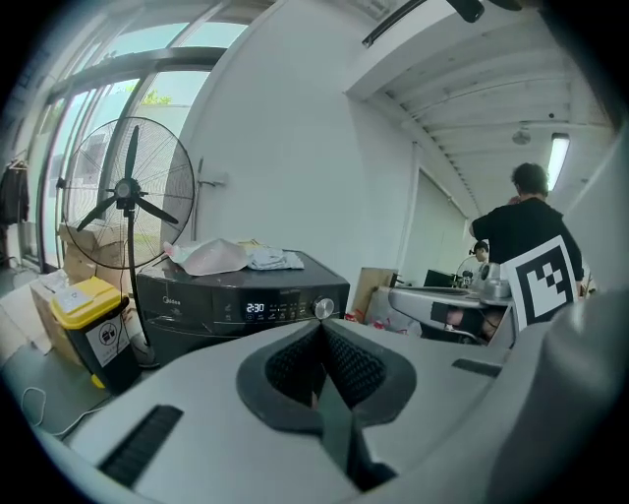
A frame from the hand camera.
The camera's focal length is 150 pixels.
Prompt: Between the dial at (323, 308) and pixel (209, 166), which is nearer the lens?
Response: Looks like the dial at (323, 308).

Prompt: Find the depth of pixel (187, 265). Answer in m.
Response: 0.267 m.

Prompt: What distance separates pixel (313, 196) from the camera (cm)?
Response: Roughly 110.7 cm.

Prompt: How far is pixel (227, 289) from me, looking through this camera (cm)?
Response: That's 28.9 cm.

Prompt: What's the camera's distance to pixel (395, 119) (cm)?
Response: Somewhere near 124.4 cm.

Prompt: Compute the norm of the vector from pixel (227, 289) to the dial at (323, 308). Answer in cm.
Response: roughly 25.0 cm

